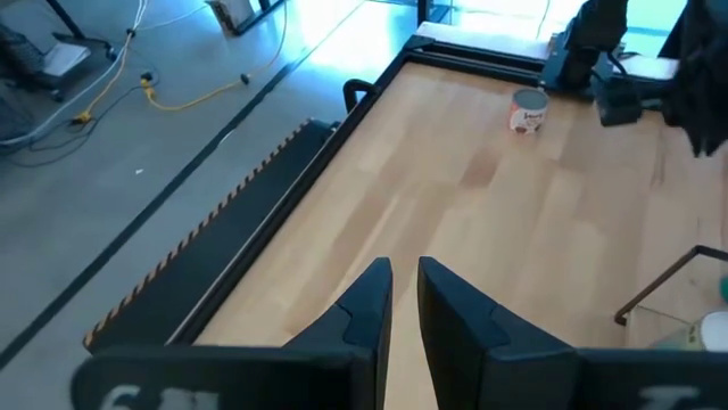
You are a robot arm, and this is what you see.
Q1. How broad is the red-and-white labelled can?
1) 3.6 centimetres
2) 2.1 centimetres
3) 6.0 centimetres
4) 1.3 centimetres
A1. 3

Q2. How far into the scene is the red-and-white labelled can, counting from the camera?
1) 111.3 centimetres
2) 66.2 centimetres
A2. 2

